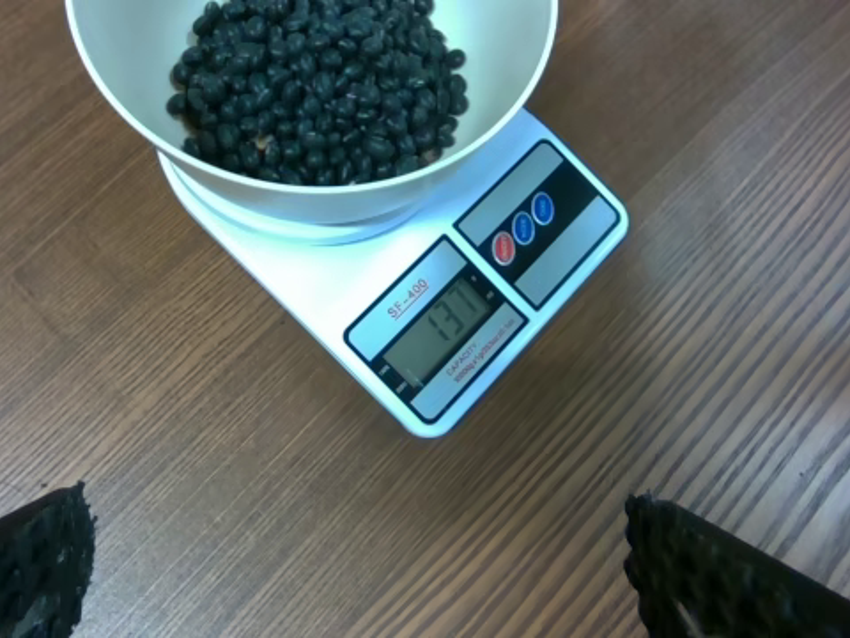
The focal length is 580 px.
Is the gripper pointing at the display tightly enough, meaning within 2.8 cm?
No.

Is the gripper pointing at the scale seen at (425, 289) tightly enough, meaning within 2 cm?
No.

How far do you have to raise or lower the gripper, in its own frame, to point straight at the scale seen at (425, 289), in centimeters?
Down 2.9 cm.

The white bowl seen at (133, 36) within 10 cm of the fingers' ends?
No.

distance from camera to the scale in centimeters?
25.8 cm.

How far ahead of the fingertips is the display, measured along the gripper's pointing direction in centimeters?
16.4 cm.

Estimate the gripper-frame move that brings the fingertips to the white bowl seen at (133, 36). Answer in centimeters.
Left 9.3 cm; up 7.4 cm; forward 17.6 cm.

